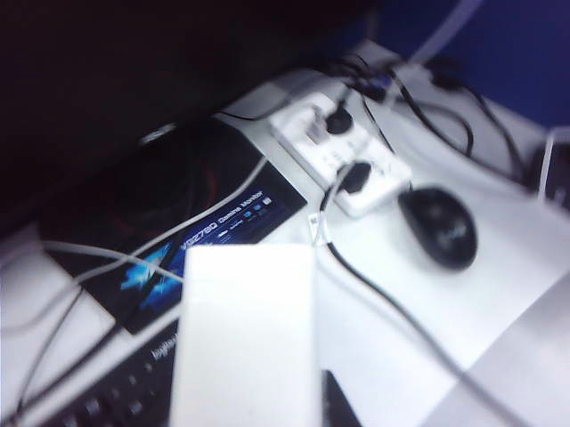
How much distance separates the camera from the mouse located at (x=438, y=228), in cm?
Around 42 cm
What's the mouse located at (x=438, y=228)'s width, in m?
Around 0.06 m
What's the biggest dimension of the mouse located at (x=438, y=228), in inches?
Around 4 in
